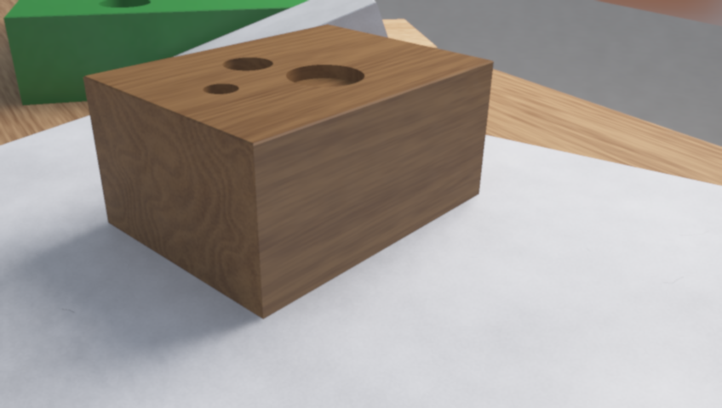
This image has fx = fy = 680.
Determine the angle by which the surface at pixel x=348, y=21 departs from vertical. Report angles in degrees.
0

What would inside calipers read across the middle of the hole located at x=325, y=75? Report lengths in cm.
2.7

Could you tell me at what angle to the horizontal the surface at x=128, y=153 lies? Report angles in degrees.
90

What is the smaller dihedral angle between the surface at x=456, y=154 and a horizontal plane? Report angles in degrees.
90

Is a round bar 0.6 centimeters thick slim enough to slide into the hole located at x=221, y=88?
Yes.

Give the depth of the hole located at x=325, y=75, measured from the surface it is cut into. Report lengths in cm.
0.5

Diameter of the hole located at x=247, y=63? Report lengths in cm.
1.8

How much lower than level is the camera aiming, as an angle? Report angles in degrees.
27

